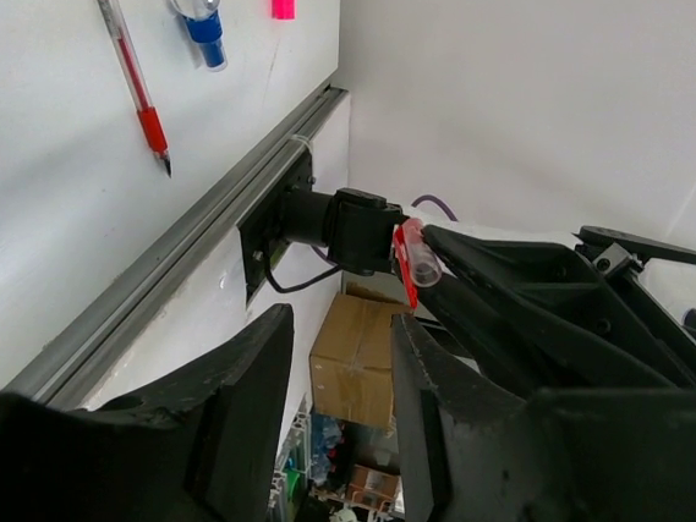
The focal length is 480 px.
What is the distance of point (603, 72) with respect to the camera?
2.112 feet

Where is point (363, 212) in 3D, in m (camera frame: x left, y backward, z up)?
(-0.017, -0.505, 0.051)

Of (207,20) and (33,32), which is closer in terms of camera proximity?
(33,32)

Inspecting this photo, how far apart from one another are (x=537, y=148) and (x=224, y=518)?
29.65 inches

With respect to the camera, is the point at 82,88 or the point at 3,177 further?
the point at 82,88

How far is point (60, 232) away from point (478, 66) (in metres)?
0.61

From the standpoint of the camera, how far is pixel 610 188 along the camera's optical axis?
73.0cm

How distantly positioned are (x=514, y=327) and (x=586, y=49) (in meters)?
0.62

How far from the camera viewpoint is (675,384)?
0.16 metres

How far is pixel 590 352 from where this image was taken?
0.16 meters

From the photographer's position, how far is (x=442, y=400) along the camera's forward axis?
0.07 meters

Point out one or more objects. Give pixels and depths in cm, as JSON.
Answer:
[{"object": "tube", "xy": [197, 1], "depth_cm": 30.1}, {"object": "red pen", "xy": [127, 66], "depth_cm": 28.4}]

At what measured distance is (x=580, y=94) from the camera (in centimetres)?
66.9

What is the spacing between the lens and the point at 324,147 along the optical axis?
69.4 cm

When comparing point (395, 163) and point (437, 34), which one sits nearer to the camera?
point (437, 34)

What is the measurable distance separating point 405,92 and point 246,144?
1.208ft

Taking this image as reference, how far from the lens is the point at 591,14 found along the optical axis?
0.61m

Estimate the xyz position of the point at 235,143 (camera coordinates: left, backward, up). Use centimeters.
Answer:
(10.3, -44.2, 10.8)
